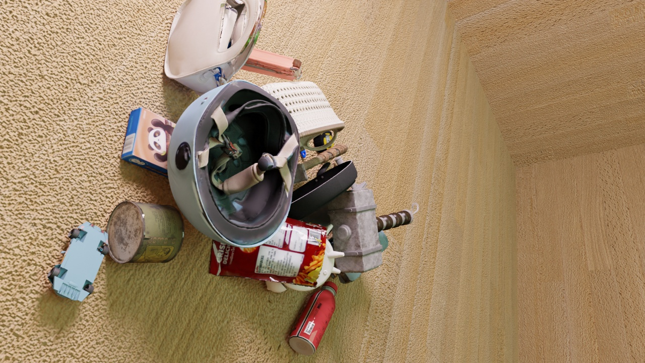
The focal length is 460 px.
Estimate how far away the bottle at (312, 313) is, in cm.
102.1
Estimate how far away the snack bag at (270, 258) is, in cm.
86.7
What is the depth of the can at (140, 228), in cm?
68.8
